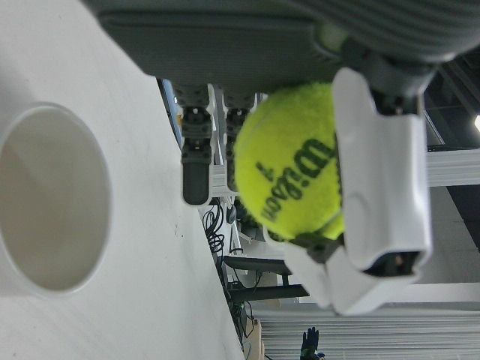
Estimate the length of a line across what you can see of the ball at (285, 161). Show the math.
Physical size ≈ 5.1 cm
Opposite edges: (279, 90), (293, 239)
Size in the image = √((293 − 279)² + (239 − 90)²) = 150 px
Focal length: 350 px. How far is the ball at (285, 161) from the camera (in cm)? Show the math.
Distance = focal length × physical size / size in the image = 350 × 5.1 / 150 = 11.9 cm
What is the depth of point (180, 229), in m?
0.641
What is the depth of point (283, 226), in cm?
12.1
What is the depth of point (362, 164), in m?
0.079
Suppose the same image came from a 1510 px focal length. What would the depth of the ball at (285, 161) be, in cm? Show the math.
Distance = focal length × physical size / size in the image = 1510 × 5.1 / 150 = 51.3 cm
